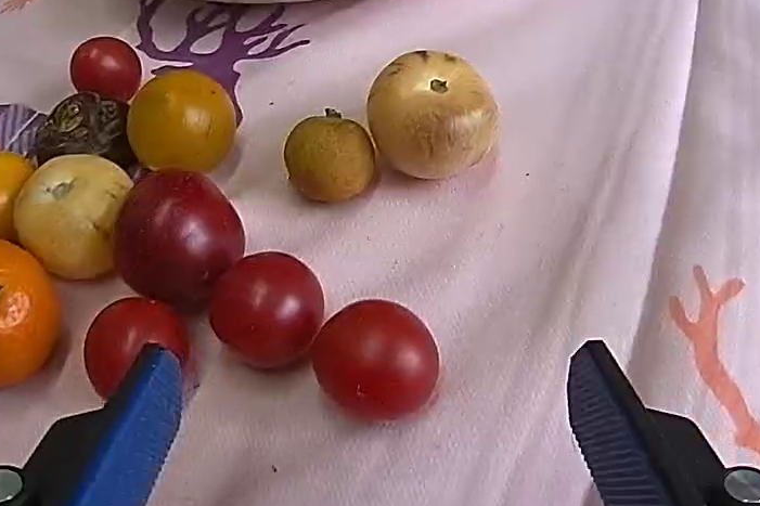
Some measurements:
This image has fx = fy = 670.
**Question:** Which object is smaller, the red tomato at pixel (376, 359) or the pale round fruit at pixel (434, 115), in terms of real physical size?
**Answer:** the red tomato

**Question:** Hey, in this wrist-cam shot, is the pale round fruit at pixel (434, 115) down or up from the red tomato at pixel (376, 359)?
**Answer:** up

